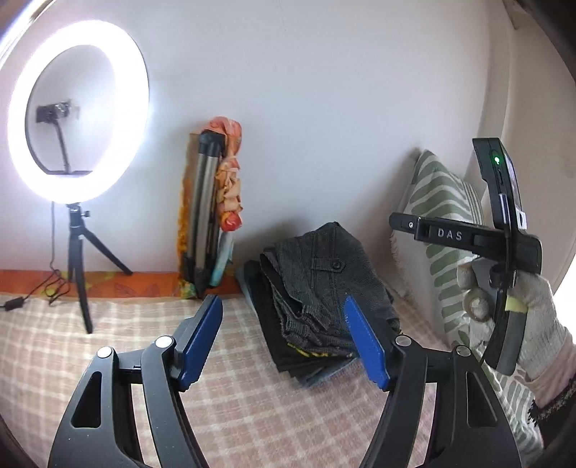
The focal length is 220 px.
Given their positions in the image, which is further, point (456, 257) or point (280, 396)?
point (456, 257)

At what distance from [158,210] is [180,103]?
193 millimetres

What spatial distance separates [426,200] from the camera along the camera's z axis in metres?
0.529

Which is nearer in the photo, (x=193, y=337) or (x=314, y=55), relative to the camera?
(x=193, y=337)

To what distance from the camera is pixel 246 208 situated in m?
0.435

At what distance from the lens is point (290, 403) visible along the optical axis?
0.257 meters

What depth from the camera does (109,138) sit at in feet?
0.593

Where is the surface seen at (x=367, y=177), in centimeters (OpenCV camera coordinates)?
(20.8, -15.7, 52.5)

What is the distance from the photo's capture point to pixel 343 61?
0.329 metres

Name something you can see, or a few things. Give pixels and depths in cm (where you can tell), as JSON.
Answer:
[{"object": "white wall", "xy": [324, 108], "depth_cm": 37.8}, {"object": "lit ring light", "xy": [77, 112]}, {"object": "folded grey pants", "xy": [324, 288], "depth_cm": 37.5}, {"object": "checked bedcover", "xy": [234, 414], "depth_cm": 22.3}]

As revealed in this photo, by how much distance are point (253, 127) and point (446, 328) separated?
668 millimetres

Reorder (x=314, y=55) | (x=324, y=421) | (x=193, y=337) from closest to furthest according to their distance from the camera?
1. (x=193, y=337)
2. (x=324, y=421)
3. (x=314, y=55)

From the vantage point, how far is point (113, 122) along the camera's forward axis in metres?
0.171

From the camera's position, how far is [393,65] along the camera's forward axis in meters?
0.364

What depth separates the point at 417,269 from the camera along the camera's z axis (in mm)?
542

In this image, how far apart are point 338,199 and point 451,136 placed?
22.44 inches

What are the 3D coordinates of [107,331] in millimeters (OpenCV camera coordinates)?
(-295, 153, 253)

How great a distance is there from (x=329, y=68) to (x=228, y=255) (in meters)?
0.409
